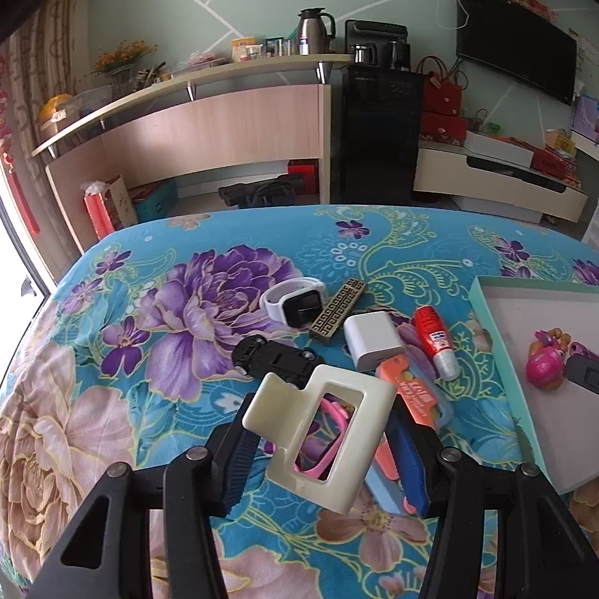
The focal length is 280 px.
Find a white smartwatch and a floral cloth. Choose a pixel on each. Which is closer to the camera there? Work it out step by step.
White smartwatch: at (293, 302), depth ≈ 25.1 cm
Floral cloth: at (122, 369), depth ≈ 22.8 cm
Comparison: 22.8 < 25.1
Answer: floral cloth
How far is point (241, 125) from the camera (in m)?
1.068
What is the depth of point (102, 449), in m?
0.172
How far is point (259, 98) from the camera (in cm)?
97.3
